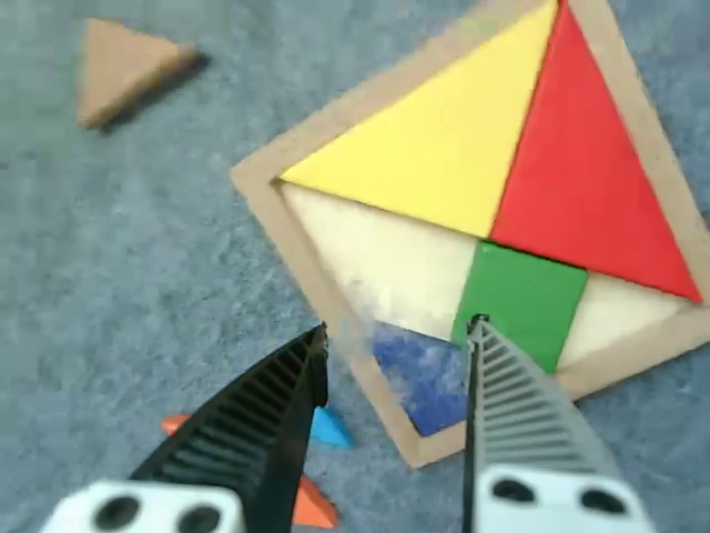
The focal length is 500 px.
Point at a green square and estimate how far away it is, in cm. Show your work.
Location: (521, 300)
Opposite edges: (463, 289), (571, 322)
Size in the image = √((571 − 463)² + (322 − 289)²) = 113 px
True size ≈ 3.6 cm
Depth = focal length × true size / size in the image = 500 × 3.6 / 113 = 15.9 cm
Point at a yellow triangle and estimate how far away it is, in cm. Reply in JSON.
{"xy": [427, 144], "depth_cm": 15.3}
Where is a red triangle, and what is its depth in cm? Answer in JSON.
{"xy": [577, 189], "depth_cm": 15.2}
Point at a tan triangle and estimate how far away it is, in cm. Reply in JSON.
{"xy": [122, 67], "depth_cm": 15.8}
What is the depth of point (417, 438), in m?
0.18
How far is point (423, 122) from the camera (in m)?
0.15
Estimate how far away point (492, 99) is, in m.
0.15
